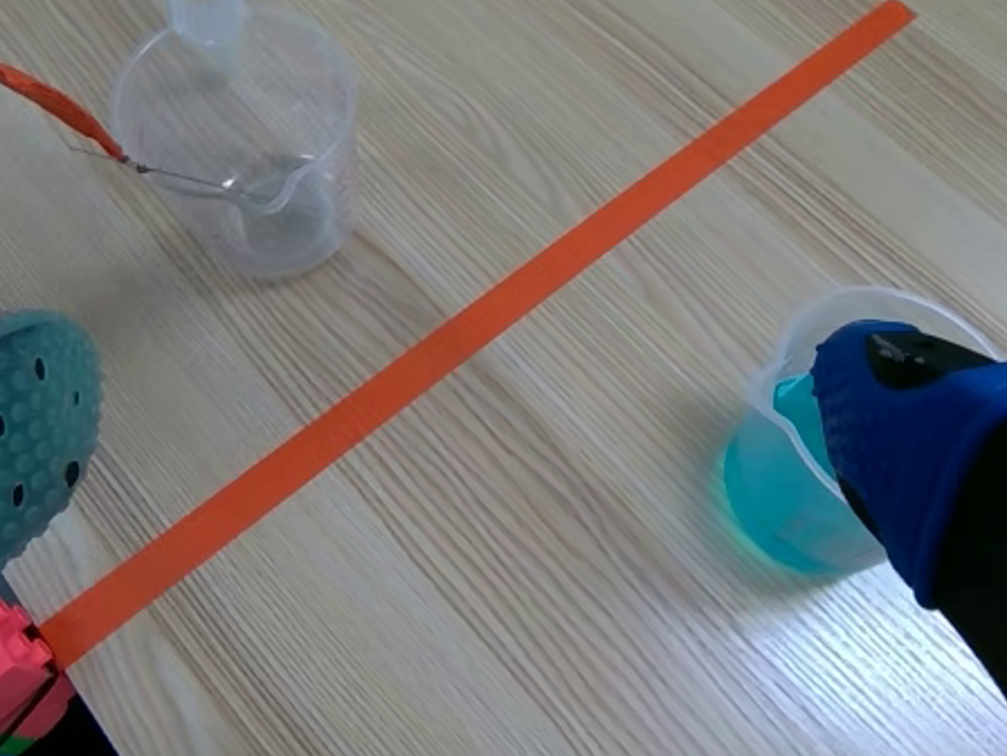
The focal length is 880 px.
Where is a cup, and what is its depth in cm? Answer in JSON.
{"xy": [234, 100], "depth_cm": 40.2}
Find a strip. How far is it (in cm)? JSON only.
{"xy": [183, 547], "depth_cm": 34.6}
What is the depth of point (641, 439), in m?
0.382
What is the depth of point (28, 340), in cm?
9.6
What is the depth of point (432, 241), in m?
0.418
